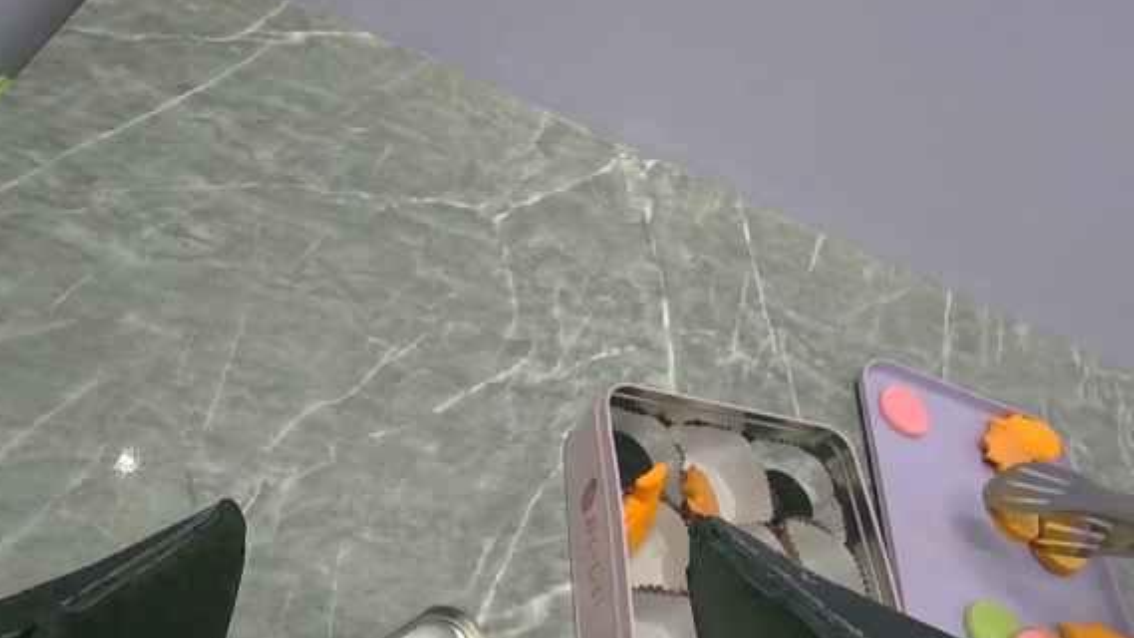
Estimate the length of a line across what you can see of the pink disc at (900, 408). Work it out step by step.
True size ≈ 4.5 cm
Edge pixels: (882, 390), (923, 431)
Size in pixels = √((923 − 882)² + (431 − 390)²) = 58 px
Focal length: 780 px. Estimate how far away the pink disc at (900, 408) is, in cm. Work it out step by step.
Depth = focal length × true size / size in pixels = 780 × 4.5 / 58 = 60.5 cm
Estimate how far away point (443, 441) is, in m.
0.462
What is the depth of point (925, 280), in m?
0.749
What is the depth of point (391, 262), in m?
0.519
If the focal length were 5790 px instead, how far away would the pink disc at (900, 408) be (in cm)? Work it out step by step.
Depth = focal length × true size / size in pixels = 5790 × 4.5 / 58 = 449.2 cm
